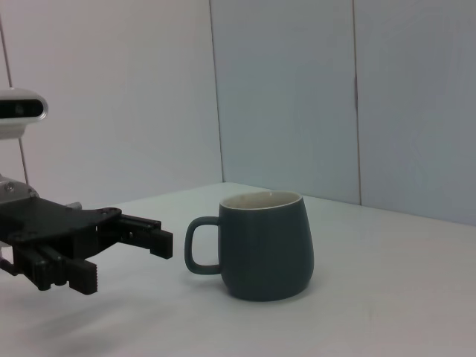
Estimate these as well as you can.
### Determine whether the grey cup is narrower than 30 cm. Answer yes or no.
Yes.

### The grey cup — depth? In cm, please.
40.8 cm.

